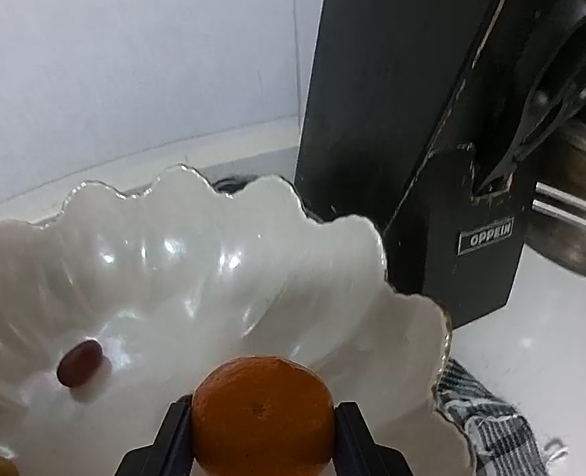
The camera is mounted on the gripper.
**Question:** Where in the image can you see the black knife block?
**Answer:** (x=399, y=122)

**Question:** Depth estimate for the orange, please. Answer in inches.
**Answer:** 3.9

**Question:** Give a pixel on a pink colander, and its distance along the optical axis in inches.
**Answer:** No pink colander visible

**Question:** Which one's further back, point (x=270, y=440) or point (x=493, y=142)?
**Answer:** point (x=493, y=142)

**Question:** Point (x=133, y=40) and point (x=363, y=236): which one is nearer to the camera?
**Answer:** point (x=363, y=236)

